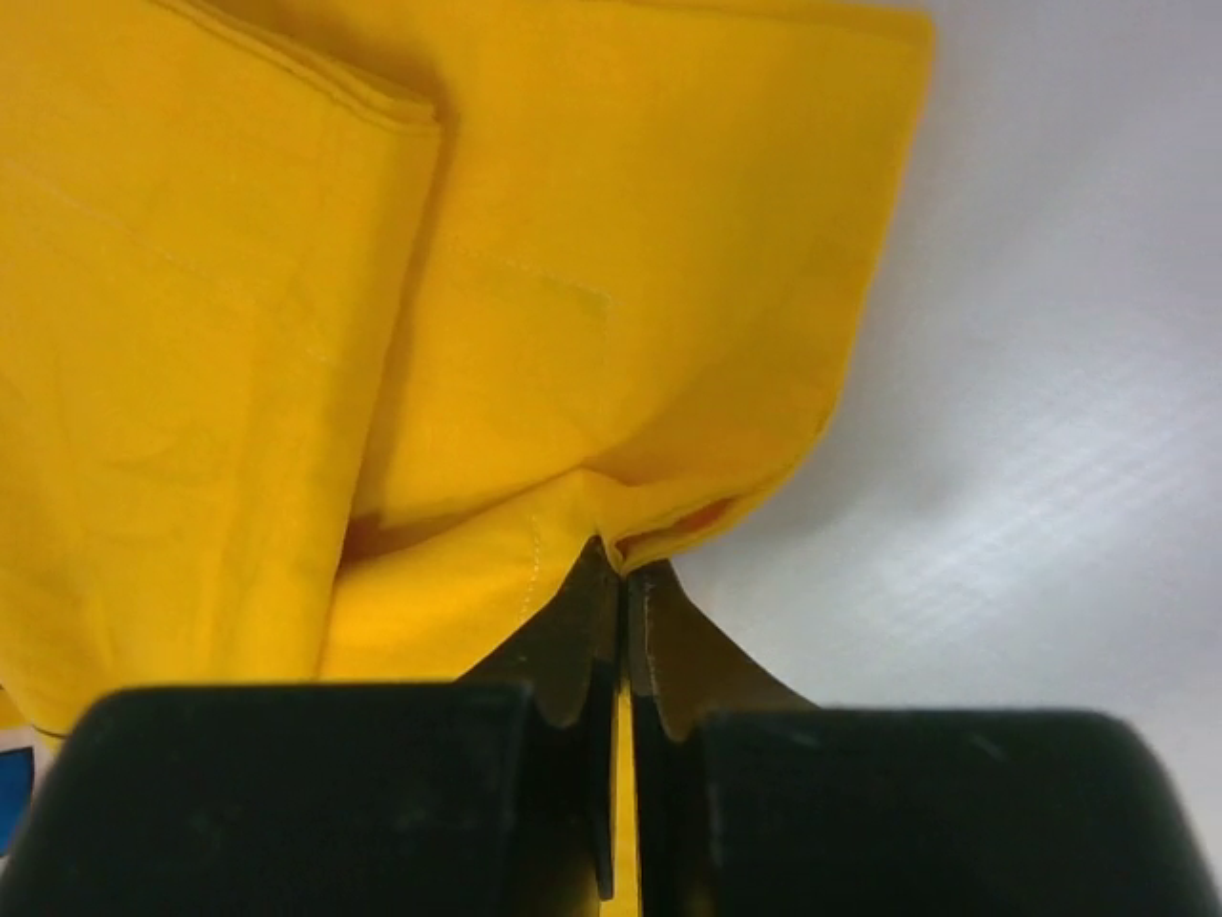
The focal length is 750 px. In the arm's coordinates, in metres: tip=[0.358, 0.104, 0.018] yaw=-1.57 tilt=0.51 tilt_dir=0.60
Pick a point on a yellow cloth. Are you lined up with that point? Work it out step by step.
Yellow cloth: pixel (638, 239)
Where the gripper would land: (629, 548)
Offset right in the image ≈ 0.002 m
Offset up in the image ≈ 0.061 m
Image right, in the arm's axes = (cos(yaw), sin(yaw)) = (cos(-1.57), sin(-1.57)) = (0.001, -1.000)
Image up, in the arm's axes = (-sin(yaw), cos(yaw)) = (1.000, 0.001)
Move = offset right × image right + offset up × image up = 0.002 × (0.001, -1.000) + 0.061 × (1.000, 0.001) = (0.061, -0.002) m
Goal = tip + move = (0.358, 0.104) + (0.061, -0.002) = (0.419, 0.102) m
Length of the move = √(0.061² + (-0.002)²) = 0.061 m
Lined up (within 0.02 m)? 0.061 ≥ 0.02, so no
